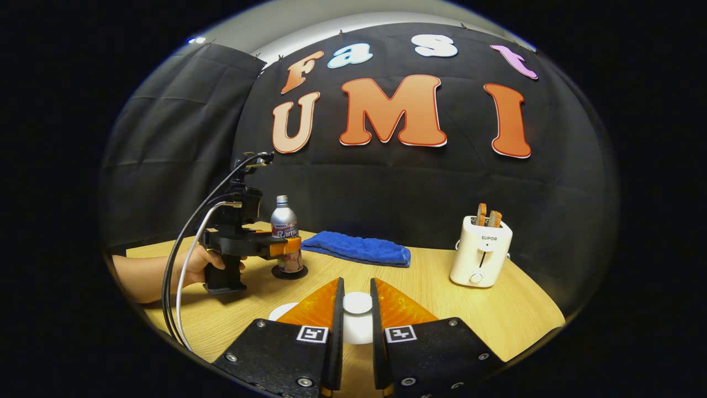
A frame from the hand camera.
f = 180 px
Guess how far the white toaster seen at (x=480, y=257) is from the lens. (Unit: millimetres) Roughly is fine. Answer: 273
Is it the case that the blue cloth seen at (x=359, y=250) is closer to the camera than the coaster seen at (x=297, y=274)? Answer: nope
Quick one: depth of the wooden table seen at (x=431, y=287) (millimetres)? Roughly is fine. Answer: 331
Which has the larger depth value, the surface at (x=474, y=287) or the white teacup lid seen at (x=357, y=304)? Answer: surface at (x=474, y=287)
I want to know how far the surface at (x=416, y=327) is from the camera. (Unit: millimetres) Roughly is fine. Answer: 66
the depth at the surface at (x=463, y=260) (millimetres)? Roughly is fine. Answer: 307
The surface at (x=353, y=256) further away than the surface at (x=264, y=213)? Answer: nope
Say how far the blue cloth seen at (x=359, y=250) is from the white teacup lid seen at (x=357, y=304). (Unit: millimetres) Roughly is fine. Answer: 421
